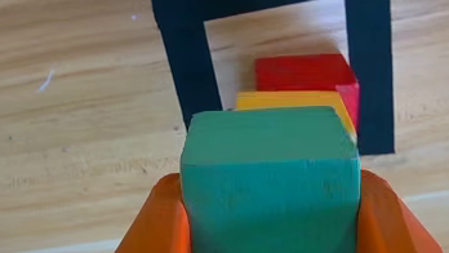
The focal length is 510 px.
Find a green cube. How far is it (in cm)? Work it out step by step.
Location: (270, 203)
Edges: (186, 208), (359, 208)
Size in pixels = 359 − 186 = 173 px
Actual size ≈ 3.9 cm
Distance from the camera = focal length × actual size ÷ size in pixels = 510 × 3.9 ÷ 173 = 11.5 cm
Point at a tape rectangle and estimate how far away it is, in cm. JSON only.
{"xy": [187, 41], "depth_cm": 23.0}
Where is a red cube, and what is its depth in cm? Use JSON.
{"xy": [305, 74], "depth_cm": 21.2}
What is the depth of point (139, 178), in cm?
26.5
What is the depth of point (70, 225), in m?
0.279
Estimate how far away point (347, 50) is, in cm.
23.1
